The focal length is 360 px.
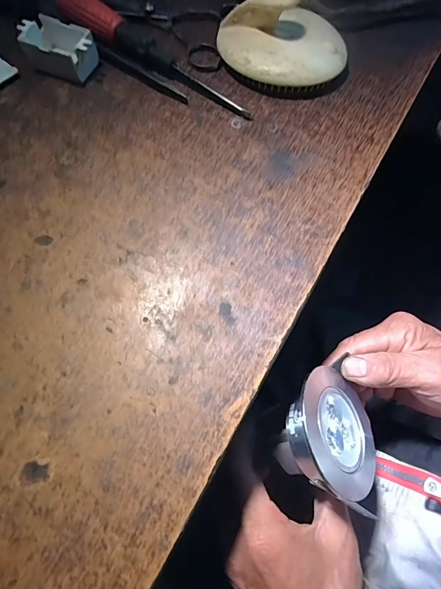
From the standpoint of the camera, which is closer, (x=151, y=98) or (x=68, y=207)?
(x=68, y=207)

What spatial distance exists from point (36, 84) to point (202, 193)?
15.1 centimetres

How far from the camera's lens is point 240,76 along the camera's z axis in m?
0.264

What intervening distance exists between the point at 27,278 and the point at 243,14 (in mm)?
228

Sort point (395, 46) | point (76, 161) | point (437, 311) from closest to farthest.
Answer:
point (76, 161) < point (395, 46) < point (437, 311)

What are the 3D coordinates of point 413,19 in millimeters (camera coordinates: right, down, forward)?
(154, -218, 285)

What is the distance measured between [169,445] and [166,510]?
0.028m

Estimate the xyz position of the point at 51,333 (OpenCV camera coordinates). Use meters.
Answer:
(-0.091, 0.022, 0.202)

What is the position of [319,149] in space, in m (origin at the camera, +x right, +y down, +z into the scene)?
(0.067, -0.097, 0.244)

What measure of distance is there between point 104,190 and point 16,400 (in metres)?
0.131

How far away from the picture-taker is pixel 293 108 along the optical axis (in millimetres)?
256

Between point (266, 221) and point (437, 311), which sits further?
point (437, 311)

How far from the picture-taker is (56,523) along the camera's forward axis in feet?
0.550

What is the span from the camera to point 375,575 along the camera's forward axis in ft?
0.961

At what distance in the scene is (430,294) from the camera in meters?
1.006

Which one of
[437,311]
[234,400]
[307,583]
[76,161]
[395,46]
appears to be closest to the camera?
[234,400]

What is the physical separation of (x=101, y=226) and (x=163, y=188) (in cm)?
4.6

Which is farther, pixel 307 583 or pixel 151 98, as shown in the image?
pixel 151 98

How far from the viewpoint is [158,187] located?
0.236 metres

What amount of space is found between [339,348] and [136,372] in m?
0.154

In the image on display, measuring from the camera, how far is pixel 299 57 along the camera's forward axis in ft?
0.815

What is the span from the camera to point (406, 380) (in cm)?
24.3

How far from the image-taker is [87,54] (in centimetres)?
26.2
